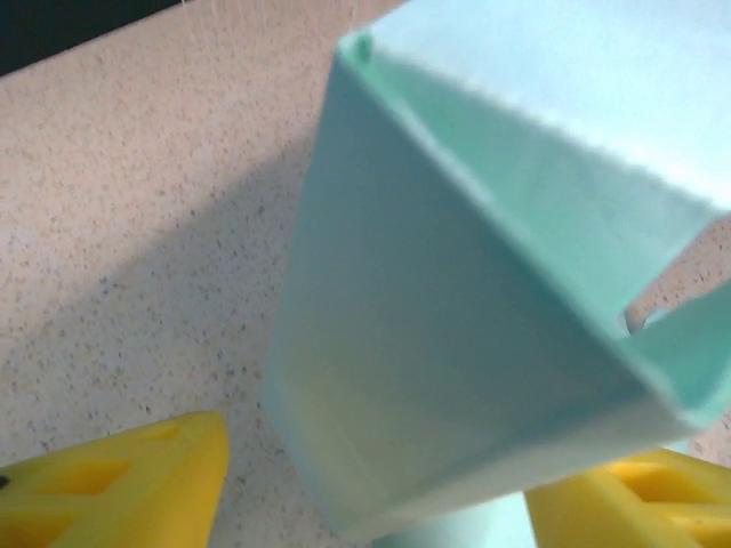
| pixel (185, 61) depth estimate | 41.4 centimetres. |
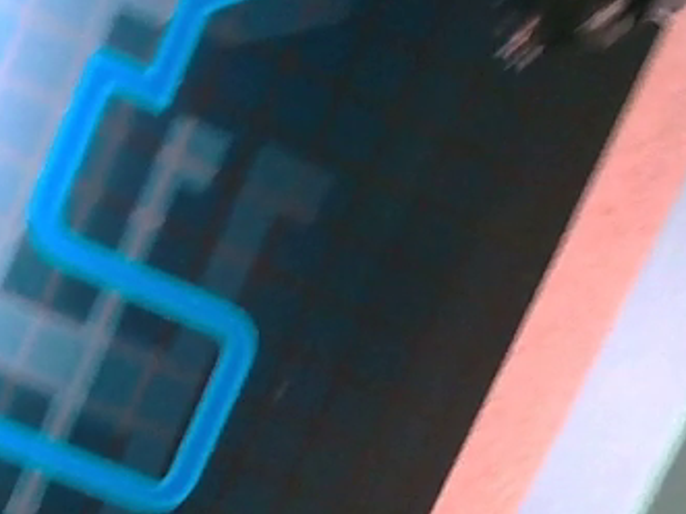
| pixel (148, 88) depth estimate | 45.7 centimetres. |
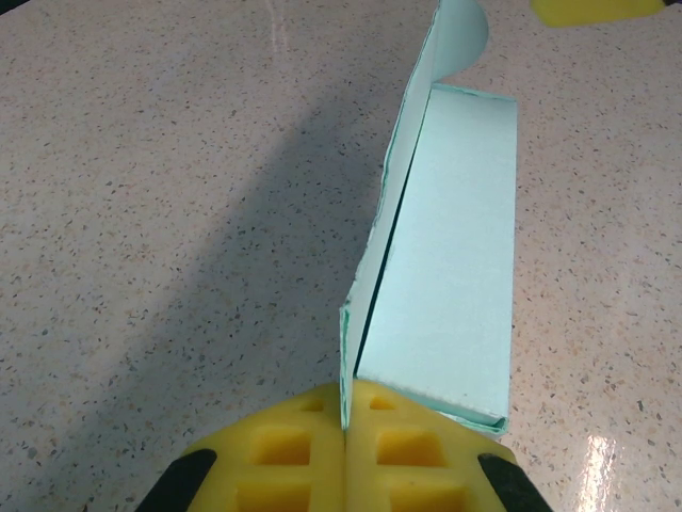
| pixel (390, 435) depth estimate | 7.0 centimetres. |
